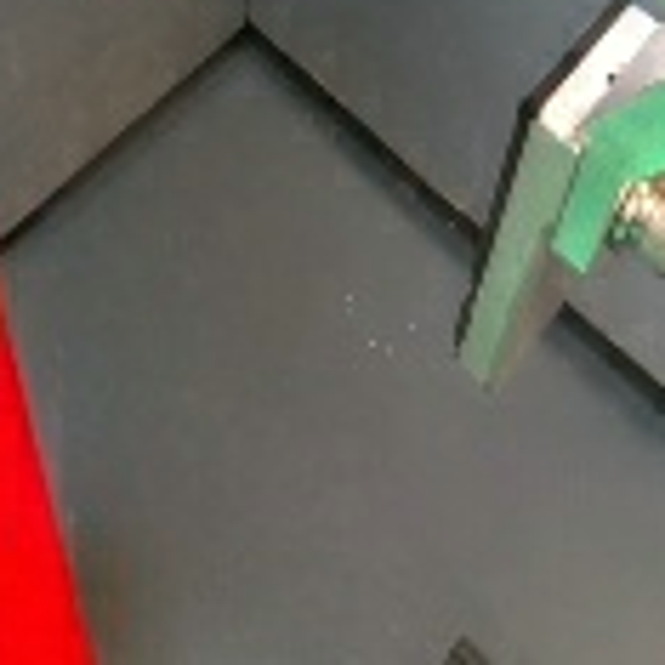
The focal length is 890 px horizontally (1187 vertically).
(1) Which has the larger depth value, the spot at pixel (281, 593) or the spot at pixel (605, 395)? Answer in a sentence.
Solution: The spot at pixel (605, 395) is further away.
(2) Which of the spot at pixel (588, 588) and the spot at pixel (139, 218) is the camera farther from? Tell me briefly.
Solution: Probably the spot at pixel (139, 218).
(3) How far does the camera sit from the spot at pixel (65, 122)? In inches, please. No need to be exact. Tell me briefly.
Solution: Close to 14 in.
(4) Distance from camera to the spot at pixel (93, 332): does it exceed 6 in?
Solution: Yes
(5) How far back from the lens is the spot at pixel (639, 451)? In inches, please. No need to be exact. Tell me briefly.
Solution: Looks like 13 in.
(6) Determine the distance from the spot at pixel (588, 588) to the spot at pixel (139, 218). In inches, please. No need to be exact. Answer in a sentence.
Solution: The distance is about 8 in.
